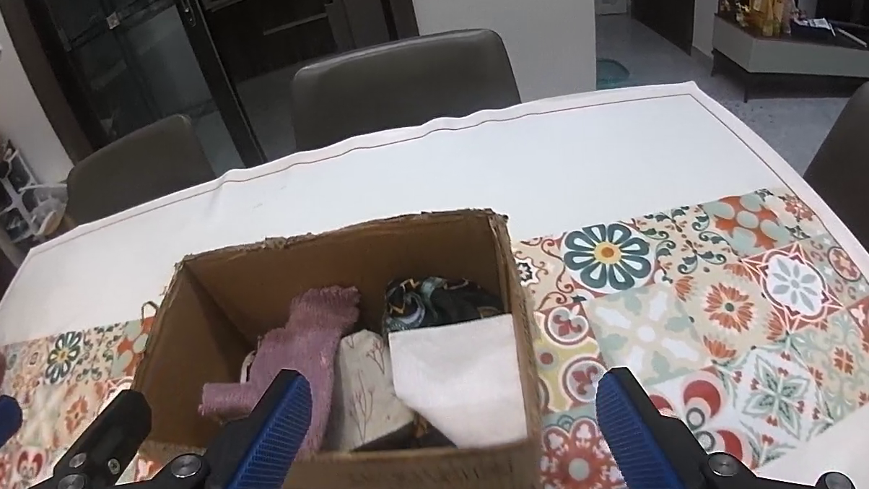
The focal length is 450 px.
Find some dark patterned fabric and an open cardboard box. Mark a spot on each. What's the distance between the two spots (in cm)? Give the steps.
Dark patterned fabric: pixel (439, 297), depth ~ 28.0 cm
Open cardboard box: pixel (417, 478), depth ~ 19.1 cm
Offset across the image ~ 7.9 cm
Depth offset = 28.0 - 19.1 = 8.9 cm
Total distance = sqrt(offset across the image**2 + depth offset**2) = sqrt(7.9**2 + 8.9**2) = 11.9 cm
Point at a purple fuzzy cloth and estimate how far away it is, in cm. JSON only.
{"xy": [302, 341], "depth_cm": 30.0}
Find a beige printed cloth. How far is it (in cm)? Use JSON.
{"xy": [367, 391], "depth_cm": 28.0}
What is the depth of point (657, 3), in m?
2.636
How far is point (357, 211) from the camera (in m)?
0.544
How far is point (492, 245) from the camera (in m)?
0.286
